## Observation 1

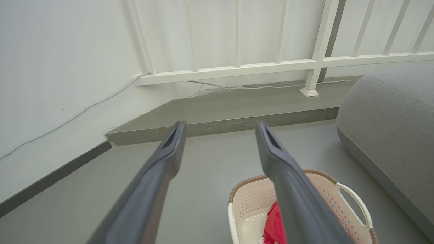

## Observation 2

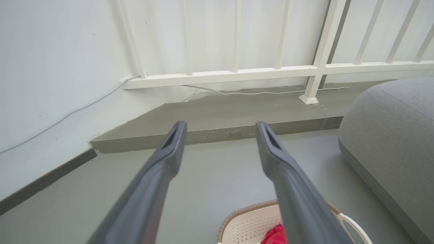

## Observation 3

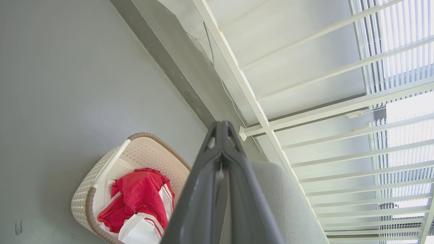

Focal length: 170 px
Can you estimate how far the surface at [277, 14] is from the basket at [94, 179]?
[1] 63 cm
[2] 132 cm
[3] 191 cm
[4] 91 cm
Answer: 4
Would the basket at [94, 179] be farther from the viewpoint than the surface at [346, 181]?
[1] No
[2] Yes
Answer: 1
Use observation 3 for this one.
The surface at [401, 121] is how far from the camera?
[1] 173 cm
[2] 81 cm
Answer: 2
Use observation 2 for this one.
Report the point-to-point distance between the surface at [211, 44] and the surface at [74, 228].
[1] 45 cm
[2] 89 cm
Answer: 2
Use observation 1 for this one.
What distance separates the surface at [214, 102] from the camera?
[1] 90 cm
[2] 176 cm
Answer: 1
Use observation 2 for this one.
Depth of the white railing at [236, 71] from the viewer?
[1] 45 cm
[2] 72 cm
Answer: 2
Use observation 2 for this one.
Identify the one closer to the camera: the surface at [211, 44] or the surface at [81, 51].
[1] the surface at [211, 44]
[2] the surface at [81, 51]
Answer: 2
